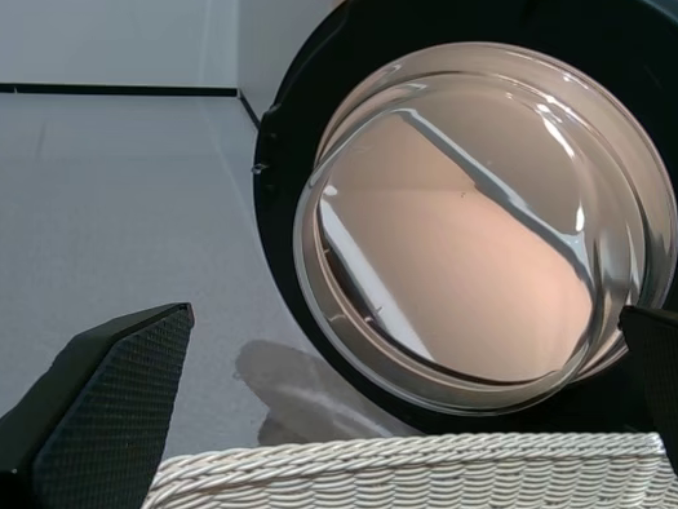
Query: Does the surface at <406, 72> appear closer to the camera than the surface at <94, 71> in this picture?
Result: yes
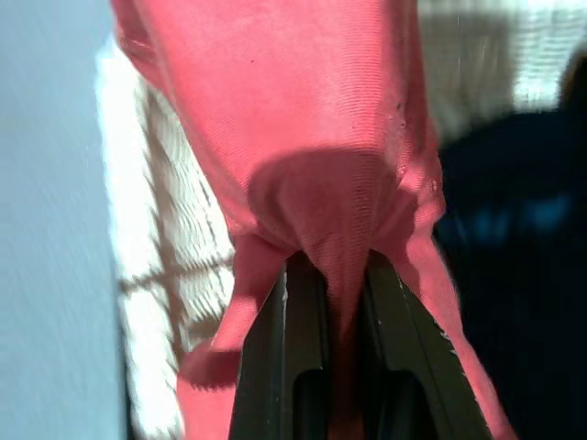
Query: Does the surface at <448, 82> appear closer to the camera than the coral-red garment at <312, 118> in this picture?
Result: no
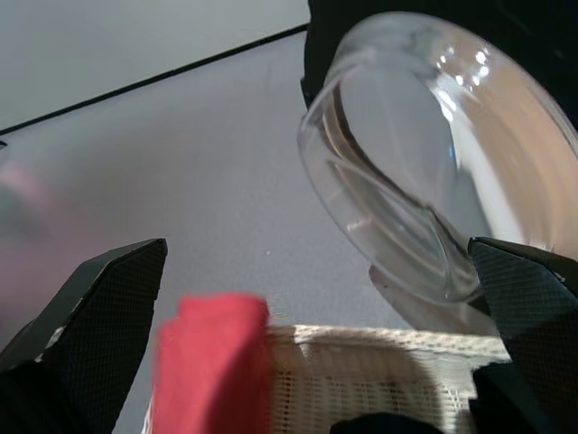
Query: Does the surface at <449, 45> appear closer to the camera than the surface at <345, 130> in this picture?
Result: yes
